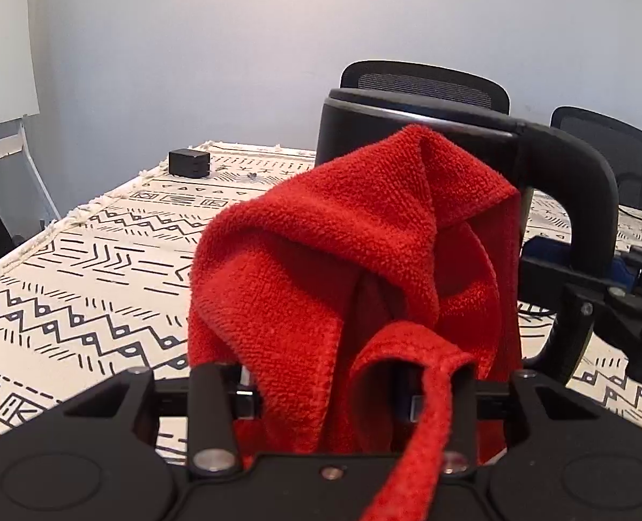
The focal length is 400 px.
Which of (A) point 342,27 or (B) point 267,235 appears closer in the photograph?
(B) point 267,235

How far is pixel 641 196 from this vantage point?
1021 mm

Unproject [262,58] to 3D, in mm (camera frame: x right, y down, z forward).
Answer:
(-254, -861, 1573)

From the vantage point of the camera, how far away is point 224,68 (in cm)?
159.6

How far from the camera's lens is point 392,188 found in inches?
3.99

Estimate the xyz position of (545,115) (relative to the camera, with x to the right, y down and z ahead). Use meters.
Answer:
(1.009, -0.652, 1.544)

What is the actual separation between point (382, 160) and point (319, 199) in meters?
0.019

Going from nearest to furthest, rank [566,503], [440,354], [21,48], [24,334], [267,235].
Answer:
[566,503] → [440,354] → [267,235] → [24,334] → [21,48]

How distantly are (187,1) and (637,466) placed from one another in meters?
1.956

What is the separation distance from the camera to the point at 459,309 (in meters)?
0.114

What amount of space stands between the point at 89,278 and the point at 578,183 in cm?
34.9

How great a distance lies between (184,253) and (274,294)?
0.284 m

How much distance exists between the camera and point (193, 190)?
0.541 metres

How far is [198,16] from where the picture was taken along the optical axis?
1.494 m

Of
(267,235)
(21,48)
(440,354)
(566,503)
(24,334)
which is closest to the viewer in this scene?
(566,503)

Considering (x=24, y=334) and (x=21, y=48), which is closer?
(x=24, y=334)

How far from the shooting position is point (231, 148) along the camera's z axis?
81.3cm

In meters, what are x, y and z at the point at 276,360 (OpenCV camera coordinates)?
(-0.011, 0.025, 0.101)

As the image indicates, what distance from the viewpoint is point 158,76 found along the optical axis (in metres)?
1.606

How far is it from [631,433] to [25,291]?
1.227 ft

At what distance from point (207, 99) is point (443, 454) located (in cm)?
183.2

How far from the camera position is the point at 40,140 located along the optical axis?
1.707m
